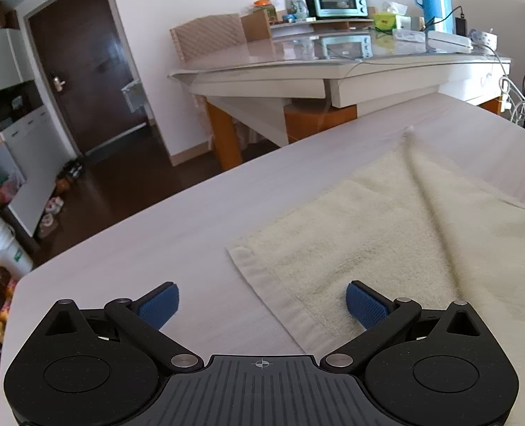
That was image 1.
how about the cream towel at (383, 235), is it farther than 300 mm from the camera no
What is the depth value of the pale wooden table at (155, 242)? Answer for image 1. Its depth is about 231 mm.
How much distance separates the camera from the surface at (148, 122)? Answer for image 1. Estimated at 2782 mm.
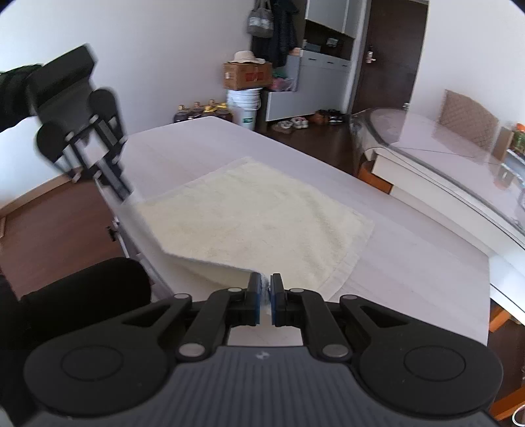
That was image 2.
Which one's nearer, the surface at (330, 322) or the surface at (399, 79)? The surface at (330, 322) is closest.
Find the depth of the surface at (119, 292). Around 403 mm.
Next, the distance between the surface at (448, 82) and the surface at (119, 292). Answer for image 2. ~2034 mm
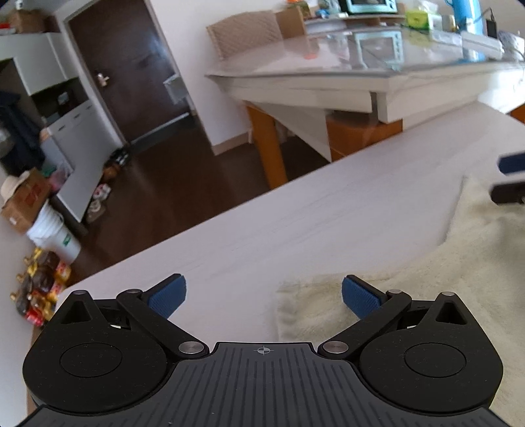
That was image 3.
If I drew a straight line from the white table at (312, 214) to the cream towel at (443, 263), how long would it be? I get 129 mm.
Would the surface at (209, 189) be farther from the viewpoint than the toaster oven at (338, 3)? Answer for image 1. no
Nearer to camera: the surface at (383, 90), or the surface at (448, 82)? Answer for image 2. The surface at (448, 82), by the look of it.
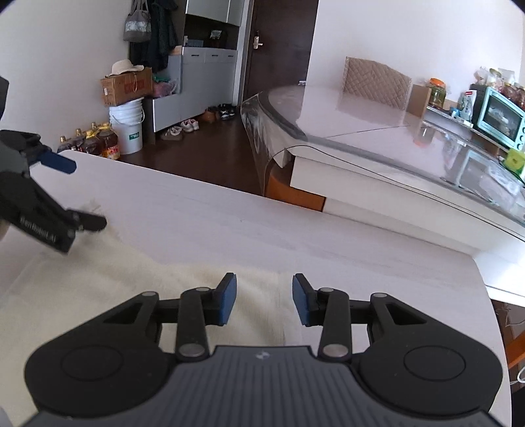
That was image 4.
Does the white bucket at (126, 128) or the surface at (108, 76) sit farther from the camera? The white bucket at (126, 128) sits farther back.
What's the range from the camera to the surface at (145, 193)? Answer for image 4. It's roughly 291 mm from the lens.
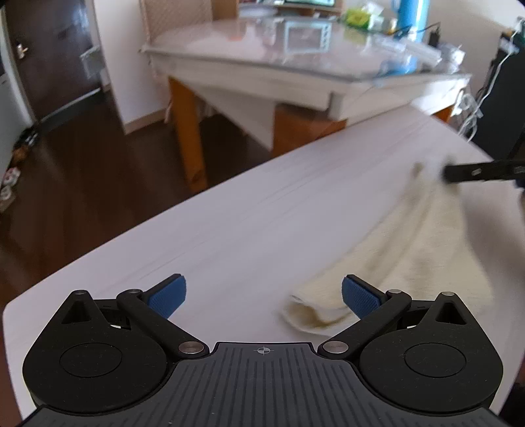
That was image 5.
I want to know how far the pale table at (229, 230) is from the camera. 227 mm from the camera.
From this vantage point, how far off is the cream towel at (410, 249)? It's roughly 211 mm from the lens.
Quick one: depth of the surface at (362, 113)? I'd estimate 331 mm.
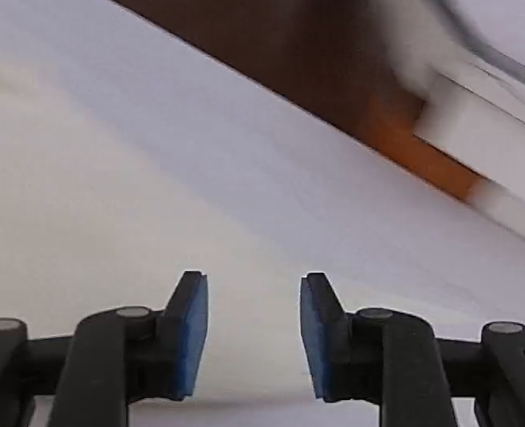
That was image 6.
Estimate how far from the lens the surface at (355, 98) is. 1800 mm from the camera.
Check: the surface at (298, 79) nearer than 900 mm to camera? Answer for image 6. no
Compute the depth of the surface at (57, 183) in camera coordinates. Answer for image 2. 1406 mm.
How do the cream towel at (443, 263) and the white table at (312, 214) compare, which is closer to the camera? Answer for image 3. the cream towel
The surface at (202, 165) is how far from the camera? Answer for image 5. The camera is 1060 mm from the surface at (202, 165).
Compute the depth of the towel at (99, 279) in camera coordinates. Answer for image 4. Maybe 177 mm.
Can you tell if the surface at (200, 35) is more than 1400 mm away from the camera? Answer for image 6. yes
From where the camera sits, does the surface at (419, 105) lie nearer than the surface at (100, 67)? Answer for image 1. yes
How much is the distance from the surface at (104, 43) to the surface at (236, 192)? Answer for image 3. Looks like 2780 mm.
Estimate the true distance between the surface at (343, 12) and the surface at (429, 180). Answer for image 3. They're about 1605 mm apart.
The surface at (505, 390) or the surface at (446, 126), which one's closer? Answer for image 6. Closer: the surface at (505, 390)
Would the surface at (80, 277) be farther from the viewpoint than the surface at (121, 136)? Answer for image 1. no
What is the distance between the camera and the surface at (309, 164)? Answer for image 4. The depth is 258 mm.
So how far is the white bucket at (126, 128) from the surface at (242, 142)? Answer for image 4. I get 1093 mm.
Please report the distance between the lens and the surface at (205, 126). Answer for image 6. Roughly 331 mm from the viewpoint.
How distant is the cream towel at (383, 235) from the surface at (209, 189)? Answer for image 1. I get 185 mm.
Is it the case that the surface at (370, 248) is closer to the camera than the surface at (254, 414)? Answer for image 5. no
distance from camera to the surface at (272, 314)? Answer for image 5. The depth is 178 mm.
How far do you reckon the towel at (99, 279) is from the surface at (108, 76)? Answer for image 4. The distance is about 1990 mm.
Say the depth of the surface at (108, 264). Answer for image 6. I'd estimate 240 mm.
